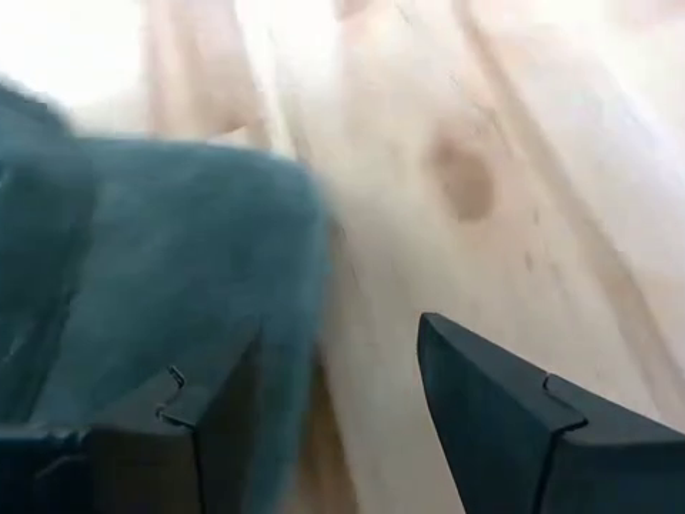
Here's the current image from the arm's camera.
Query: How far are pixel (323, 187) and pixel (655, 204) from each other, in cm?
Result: 11.1
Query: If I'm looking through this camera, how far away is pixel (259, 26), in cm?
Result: 21.8
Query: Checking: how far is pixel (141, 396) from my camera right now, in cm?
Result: 6.4
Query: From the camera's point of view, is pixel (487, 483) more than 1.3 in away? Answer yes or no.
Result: Yes
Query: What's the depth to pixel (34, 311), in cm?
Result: 13.6
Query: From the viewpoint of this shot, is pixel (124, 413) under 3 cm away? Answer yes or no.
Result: No
